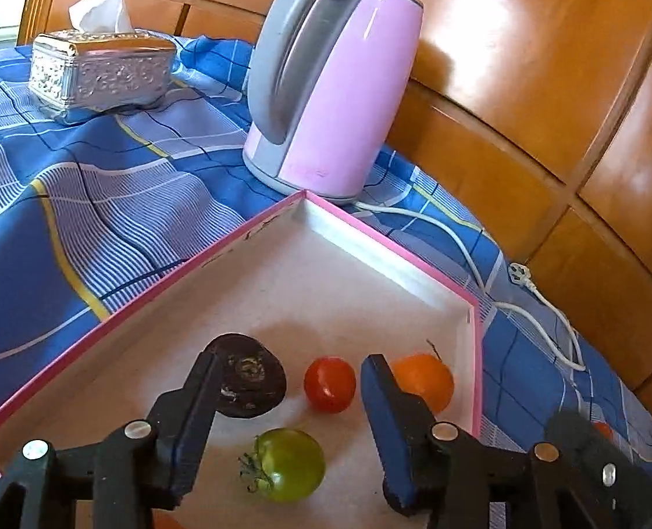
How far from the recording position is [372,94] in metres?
0.309

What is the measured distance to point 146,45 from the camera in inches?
13.28

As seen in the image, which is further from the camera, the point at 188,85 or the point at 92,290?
the point at 188,85

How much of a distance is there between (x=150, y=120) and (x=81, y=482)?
1.400 ft

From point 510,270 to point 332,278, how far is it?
1.163 ft

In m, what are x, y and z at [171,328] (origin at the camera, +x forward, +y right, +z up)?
(0.174, -0.081, -0.034)

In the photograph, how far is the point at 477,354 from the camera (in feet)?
0.793

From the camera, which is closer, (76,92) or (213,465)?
(213,465)

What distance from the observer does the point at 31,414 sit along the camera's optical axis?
94 millimetres

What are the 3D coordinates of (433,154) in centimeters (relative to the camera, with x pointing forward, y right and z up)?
(49.9, 16.3, 16.3)

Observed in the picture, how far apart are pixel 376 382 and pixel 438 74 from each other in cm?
48.7

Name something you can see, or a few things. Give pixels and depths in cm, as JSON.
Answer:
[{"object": "red tomato", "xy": [329, 384], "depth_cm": 16.8}, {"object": "silver tissue box", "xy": [101, 71], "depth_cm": 29.7}, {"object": "dark round fruit", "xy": [249, 380], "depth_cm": 15.2}, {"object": "green tomato", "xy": [290, 464], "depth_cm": 12.3}, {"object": "pink-rimmed tray", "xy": [229, 249], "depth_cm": 22.3}, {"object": "pink kettle", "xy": [334, 77], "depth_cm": 28.9}]

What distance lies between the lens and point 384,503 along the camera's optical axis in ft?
0.495

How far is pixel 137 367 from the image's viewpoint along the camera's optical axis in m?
0.148

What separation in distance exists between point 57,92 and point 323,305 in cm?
36.4

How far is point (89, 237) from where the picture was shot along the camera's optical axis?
0.199 metres

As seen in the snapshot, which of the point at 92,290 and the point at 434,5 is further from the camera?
the point at 434,5

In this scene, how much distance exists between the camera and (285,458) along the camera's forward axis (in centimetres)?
12.3
